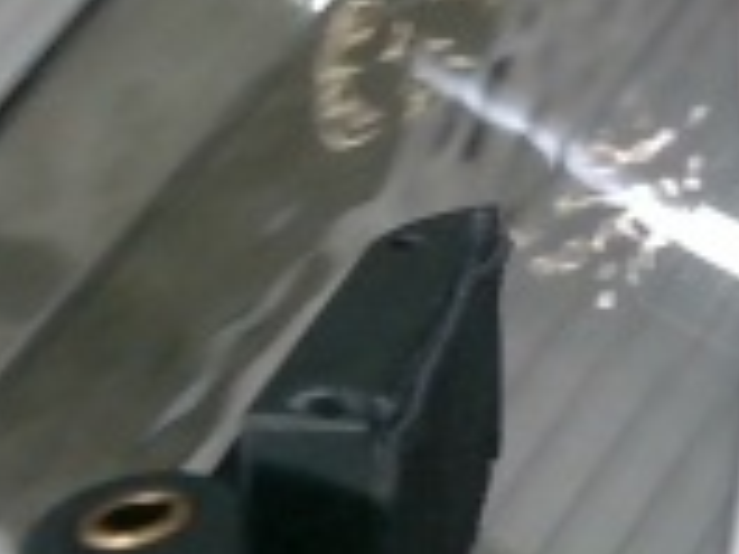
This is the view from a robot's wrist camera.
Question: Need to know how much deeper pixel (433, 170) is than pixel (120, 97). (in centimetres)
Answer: 5.2

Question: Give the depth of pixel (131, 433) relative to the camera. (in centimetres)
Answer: 20.9

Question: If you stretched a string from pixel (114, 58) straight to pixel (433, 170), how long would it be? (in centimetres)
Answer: 7.1

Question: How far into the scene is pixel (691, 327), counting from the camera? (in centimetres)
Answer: 19.6

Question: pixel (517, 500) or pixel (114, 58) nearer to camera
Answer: pixel (114, 58)

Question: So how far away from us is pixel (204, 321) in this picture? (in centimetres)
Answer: 21.0

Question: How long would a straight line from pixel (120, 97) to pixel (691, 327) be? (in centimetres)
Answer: 9.4

